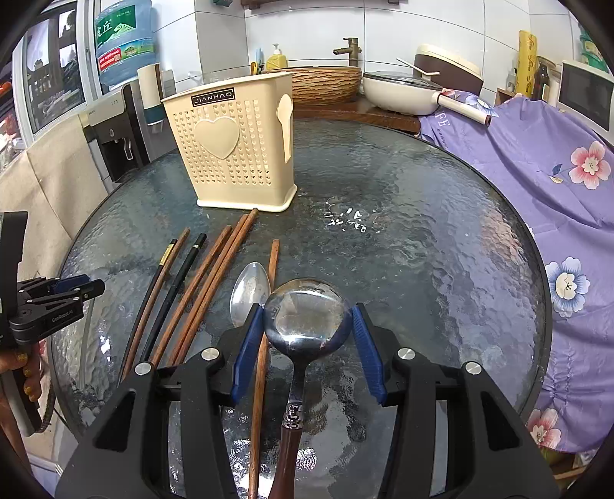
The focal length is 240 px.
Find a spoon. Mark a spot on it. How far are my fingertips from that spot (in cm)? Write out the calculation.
Where the fingertips would meet: pixel (308, 312), depth ~ 12.9 cm
Spoon: pixel (252, 286), depth ~ 17.4 cm
Forward = object depth - fingertip depth = 17.4 - 12.9 = 4.5 cm
Right of the fingertips ~ -4.2 cm
Down from the fingertips ~ -0.7 cm
Distance = sqrt(forward**2 + right**2 + down**2) = sqrt(4.5**2 + (-4.2)**2 + (-0.7)**2) = 6.2 cm
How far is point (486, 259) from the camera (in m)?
0.21
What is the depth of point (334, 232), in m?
0.25
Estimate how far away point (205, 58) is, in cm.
64.9
